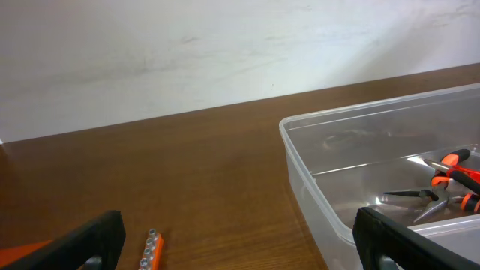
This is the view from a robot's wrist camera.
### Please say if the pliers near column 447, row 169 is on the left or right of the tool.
Right, I think.

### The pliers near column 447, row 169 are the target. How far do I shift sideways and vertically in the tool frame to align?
The gripper should go 25.7 centimetres to the right and 9.8 centimetres down.

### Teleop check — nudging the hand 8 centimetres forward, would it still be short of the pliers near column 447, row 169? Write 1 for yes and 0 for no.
1

